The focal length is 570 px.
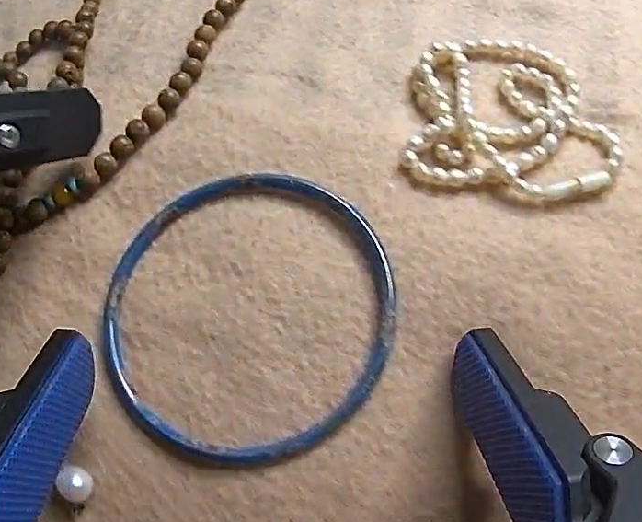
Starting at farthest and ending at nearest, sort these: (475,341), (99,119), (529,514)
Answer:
(99,119)
(475,341)
(529,514)

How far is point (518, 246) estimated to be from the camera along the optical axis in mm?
129

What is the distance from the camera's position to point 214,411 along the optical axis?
4.88 inches

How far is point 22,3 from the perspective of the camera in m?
0.184

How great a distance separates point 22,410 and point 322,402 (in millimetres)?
63

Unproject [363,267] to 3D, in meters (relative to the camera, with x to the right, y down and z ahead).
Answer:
(0.010, 0.002, 0.132)

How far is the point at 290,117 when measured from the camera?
0.149 m

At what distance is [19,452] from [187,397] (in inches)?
2.03

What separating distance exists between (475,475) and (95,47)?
169 millimetres

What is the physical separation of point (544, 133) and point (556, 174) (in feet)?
0.041

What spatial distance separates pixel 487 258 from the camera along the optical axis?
129 mm

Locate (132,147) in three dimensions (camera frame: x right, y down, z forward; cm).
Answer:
(-5.2, -3.1, 14.9)

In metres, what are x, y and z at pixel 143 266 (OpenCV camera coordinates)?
(-0.044, 0.002, 0.138)

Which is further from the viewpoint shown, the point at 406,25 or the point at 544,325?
the point at 406,25

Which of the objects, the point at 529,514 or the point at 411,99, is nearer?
the point at 529,514

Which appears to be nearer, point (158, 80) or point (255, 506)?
point (255, 506)

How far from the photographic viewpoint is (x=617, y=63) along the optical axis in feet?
0.473

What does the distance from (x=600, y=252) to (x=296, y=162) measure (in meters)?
0.080

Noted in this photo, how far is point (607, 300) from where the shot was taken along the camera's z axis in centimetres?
12.2

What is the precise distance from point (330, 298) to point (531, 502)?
0.067 meters

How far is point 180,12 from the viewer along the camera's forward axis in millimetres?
169

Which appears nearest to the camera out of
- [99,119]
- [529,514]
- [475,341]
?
[529,514]

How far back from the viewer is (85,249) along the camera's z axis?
0.464 feet
